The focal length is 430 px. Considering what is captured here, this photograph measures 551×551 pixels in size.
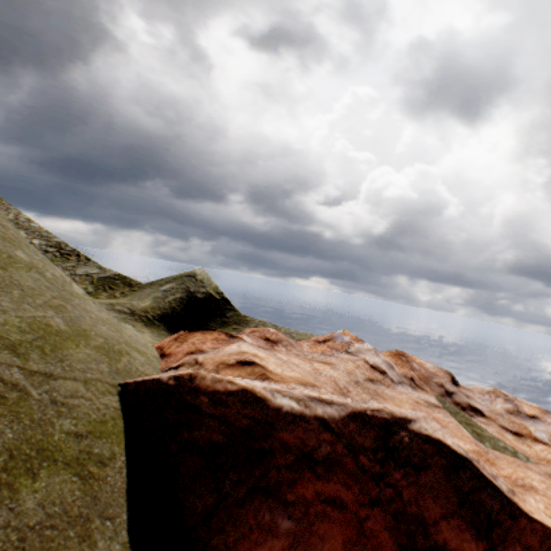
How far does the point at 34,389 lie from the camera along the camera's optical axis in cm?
1288

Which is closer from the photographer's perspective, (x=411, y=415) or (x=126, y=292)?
(x=411, y=415)

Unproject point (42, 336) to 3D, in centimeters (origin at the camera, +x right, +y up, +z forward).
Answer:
(-685, -179, 1439)

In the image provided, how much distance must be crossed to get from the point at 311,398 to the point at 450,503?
202 inches

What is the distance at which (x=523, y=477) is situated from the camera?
53.4 feet

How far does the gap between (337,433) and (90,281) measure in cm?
3245

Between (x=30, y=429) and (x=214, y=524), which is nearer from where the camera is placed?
(x=30, y=429)

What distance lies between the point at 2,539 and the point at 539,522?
1315 centimetres

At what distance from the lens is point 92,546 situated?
11096mm

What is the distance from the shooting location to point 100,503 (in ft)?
39.1

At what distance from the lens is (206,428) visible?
14.0 metres

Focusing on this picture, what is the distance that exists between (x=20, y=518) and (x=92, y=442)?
252 centimetres

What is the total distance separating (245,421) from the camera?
13.9 m

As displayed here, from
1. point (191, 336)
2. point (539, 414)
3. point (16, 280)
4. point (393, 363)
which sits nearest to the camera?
point (16, 280)

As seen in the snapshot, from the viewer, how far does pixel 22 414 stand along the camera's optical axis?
12.1m

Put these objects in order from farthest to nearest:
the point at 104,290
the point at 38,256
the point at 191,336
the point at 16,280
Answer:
the point at 104,290 → the point at 191,336 → the point at 38,256 → the point at 16,280

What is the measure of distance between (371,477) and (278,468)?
277 centimetres

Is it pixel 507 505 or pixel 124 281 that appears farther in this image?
pixel 124 281

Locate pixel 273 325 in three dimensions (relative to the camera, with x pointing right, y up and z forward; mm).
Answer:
(184, -3898, 34439)

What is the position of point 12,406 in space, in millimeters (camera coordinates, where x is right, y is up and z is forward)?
(-6370, -3212, 12119)

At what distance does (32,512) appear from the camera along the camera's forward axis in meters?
10.7

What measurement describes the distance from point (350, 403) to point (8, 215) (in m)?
44.3

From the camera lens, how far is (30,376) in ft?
42.9
